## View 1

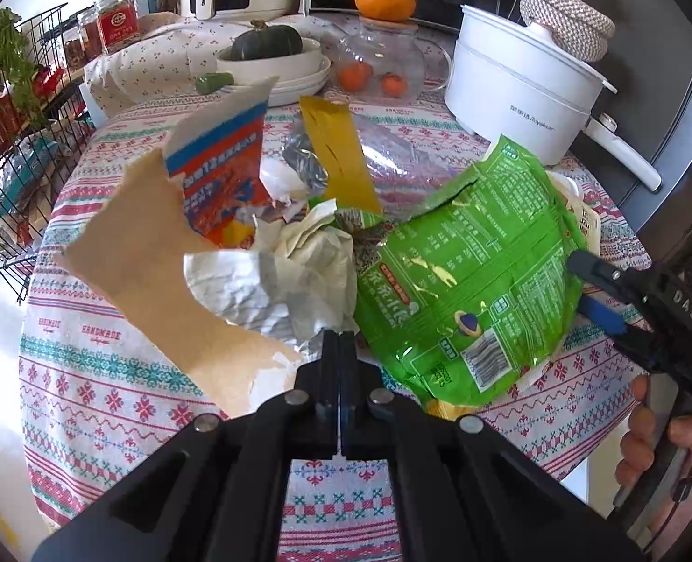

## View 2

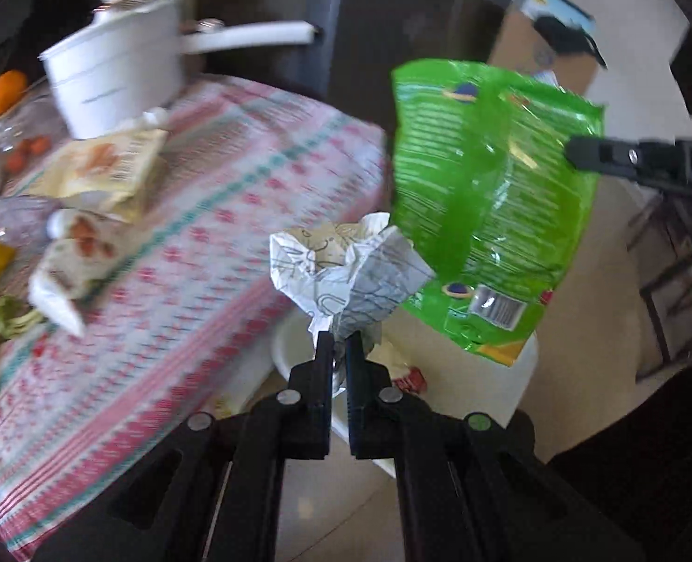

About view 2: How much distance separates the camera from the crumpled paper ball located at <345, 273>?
97 millimetres.
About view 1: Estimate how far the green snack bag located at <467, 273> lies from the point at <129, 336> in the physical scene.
223 millimetres.
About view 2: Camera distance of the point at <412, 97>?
139 millimetres.
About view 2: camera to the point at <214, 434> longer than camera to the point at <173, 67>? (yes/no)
No.
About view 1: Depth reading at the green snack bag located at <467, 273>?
148 millimetres.
